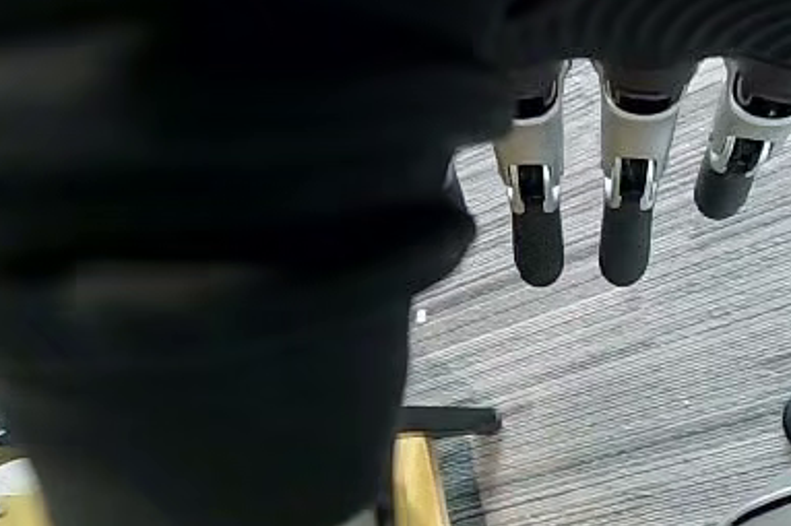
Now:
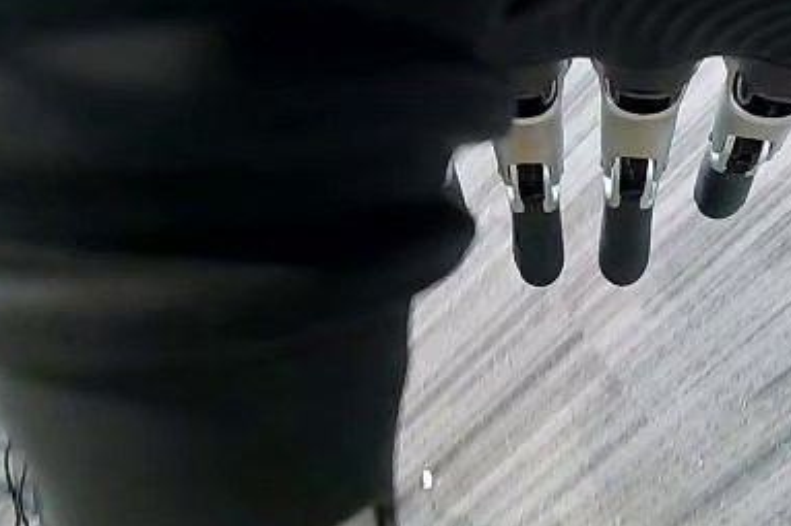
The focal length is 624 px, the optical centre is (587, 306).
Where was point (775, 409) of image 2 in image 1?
[777, 382]
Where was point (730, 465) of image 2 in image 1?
[712, 413]
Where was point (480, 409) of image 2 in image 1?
[495, 273]
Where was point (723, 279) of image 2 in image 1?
[780, 243]
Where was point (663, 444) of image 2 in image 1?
[658, 372]
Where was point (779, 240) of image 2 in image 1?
out of view
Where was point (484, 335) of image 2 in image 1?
hidden
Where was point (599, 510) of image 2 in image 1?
[574, 407]
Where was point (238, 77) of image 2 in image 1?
on the gripper
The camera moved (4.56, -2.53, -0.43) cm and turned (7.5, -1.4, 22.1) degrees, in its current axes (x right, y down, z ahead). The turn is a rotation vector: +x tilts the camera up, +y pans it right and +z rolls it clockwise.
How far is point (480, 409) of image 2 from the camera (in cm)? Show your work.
In image 1: (495, 273)
Lens distortion: small
With the camera's turn undone = (495, 273) rotated by (-7.5, 1.4, -22.1) degrees = (520, 387)
Parallax in x = 520 - 480 = 40 px
Pixels from centre = 520 - 587 = -67 px
Depth = (focal length · move right - pixels from centre · move ahead) / parallax = (624 · 4.56 - (-67) · (-0.43)) / 40 = (2845.44 - 28.81) / 40 = 2816.63 / 40 = 70.4 cm
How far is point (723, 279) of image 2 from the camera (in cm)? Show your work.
In image 1: (780, 243)
Lens distortion: small
With the camera's turn undone = (780, 243) rotated by (-7.5, 1.4, -22.1) degrees = (772, 252)
Parallax in x = 772 - 723 = 49 px
Pixels from centre = 772 - 587 = 185 px
Depth = (focal length · move right - pixels from centre · move ahead) / parallax = (624 · 4.56 - 185 · (-0.43)) / 49 = (2845.44 - (-79.55)) / 49 = 2924.99 / 49 = 59.7 cm
